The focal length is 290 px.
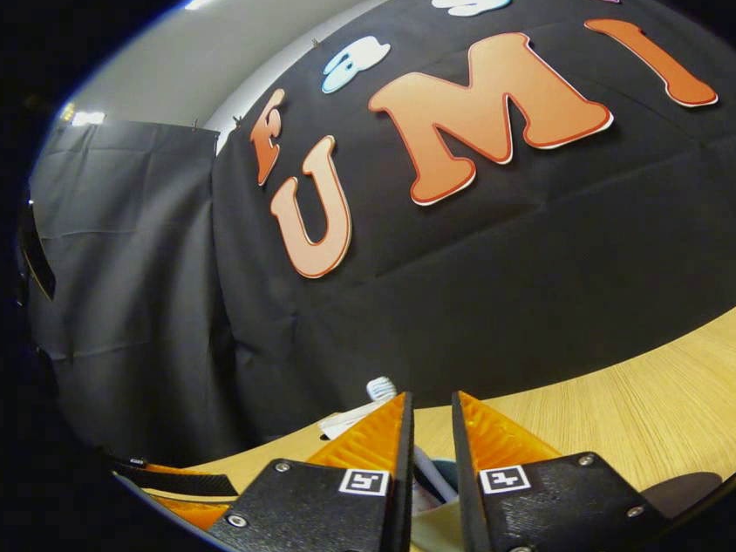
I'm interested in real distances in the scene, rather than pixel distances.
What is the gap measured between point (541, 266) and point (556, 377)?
20.4 cm

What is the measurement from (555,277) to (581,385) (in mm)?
189

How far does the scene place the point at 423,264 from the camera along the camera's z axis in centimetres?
46.6

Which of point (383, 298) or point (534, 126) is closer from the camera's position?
point (534, 126)

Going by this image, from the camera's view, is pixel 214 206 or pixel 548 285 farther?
pixel 214 206

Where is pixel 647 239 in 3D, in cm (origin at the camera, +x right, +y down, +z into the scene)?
(36.6, -5.8, 22.7)

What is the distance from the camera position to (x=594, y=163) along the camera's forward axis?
0.261m

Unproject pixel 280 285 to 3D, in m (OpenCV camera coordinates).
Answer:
(-0.248, 0.030, 0.757)

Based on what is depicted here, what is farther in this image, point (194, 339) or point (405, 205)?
point (194, 339)

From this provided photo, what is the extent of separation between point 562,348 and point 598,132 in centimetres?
37.5

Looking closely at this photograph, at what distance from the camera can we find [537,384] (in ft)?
1.171

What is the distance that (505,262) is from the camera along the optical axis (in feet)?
1.229

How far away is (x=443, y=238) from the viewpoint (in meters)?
0.436

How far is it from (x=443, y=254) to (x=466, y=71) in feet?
1.281

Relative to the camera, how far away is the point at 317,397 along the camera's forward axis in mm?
692

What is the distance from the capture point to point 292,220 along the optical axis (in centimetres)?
69.6

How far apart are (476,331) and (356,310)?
0.843 feet

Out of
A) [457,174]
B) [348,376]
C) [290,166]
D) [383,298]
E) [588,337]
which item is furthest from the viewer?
[290,166]

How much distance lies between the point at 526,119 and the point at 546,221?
18.7cm

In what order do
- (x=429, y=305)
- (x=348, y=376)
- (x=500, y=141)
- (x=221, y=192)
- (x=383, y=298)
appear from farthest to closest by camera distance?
1. (x=221, y=192)
2. (x=348, y=376)
3. (x=383, y=298)
4. (x=429, y=305)
5. (x=500, y=141)

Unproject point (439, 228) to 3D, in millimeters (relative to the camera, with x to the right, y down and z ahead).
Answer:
(114, -89, 439)

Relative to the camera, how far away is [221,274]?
90.8 cm

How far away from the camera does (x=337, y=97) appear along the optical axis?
1.831ft
